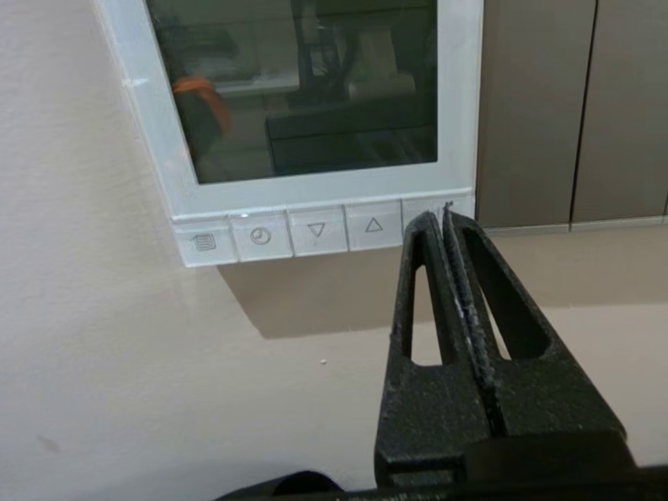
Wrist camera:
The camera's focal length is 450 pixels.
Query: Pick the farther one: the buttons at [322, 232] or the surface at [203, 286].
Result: the surface at [203, 286]
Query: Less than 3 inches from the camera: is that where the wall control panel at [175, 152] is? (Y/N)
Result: N
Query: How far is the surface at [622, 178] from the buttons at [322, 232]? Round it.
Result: 3 inches
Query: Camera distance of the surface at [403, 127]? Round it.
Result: 4 inches
